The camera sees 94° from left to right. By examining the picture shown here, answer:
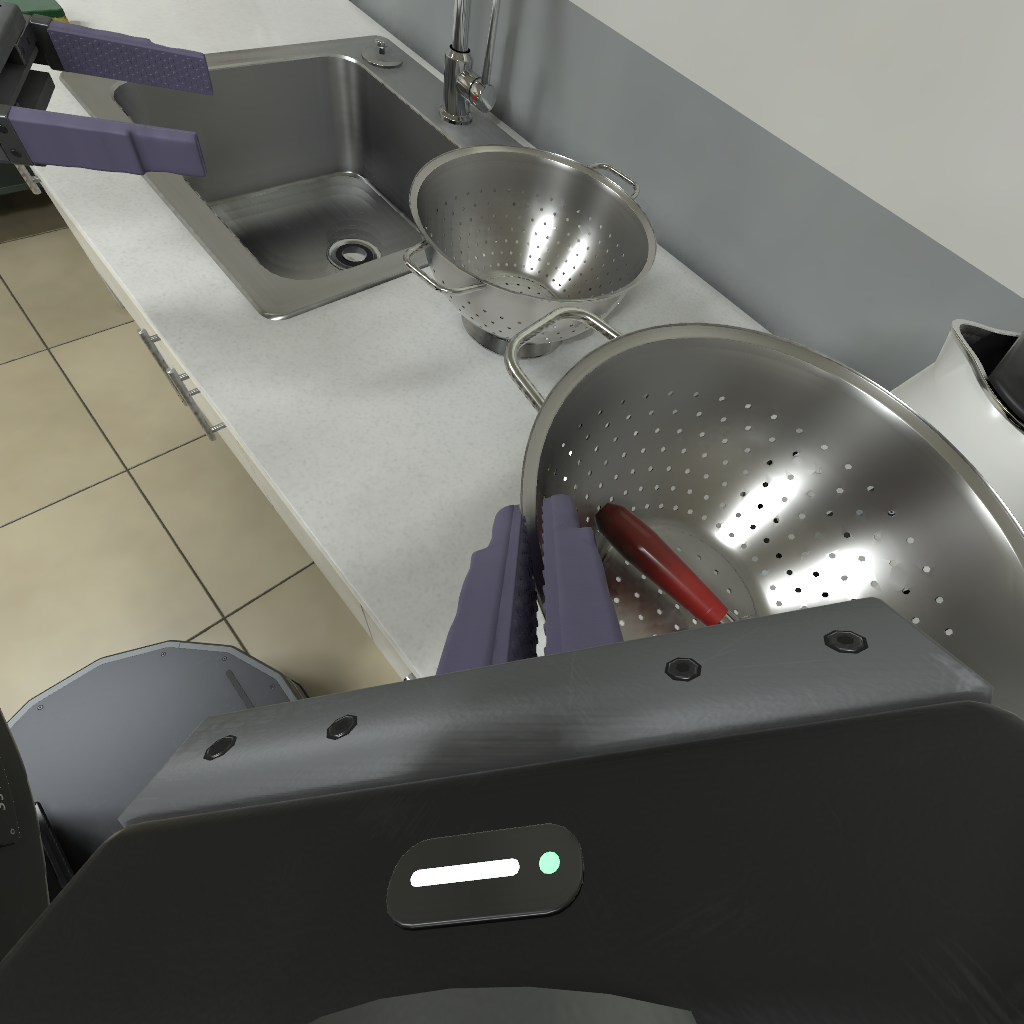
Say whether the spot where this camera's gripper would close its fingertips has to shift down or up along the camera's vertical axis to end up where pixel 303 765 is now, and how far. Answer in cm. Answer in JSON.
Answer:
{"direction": "down", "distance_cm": 2.9}

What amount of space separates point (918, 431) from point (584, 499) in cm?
17.4

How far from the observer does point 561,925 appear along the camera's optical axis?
4.0cm

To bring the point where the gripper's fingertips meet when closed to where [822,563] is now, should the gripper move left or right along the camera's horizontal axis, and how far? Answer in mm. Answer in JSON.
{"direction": "right", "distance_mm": 176}

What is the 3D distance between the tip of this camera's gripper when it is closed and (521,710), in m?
0.12

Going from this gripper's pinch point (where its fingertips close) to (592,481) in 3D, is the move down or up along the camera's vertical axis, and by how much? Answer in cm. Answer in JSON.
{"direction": "up", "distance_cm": 2.4}

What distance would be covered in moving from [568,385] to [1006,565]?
0.720 feet

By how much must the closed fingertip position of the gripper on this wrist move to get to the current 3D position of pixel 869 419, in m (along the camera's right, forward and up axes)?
(0.183, 0.072, 0.057)

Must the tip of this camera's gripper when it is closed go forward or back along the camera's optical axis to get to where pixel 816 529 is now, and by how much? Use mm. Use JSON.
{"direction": "forward", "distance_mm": 104}

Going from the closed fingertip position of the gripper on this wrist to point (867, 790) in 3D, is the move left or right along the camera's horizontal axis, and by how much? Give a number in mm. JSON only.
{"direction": "right", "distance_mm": 22}

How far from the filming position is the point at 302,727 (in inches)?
2.90

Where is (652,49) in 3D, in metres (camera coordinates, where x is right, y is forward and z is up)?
(0.169, 0.570, 0.555)

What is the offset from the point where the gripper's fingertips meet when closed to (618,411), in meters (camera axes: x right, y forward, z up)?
(0.049, 0.080, 0.063)

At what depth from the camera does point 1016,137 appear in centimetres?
40.6

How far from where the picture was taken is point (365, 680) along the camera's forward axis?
118.9 centimetres

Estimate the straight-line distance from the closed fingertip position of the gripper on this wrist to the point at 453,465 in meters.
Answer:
0.28

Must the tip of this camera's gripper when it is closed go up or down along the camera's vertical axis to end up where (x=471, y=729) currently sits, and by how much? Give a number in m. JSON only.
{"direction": "down", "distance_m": 0.023}

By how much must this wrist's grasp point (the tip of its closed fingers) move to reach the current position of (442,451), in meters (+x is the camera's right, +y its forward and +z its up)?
(-0.078, 0.273, 0.065)

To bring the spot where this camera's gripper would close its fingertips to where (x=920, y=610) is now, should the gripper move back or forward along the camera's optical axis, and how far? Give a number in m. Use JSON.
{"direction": "forward", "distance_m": 0.061}

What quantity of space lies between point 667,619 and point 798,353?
163 millimetres
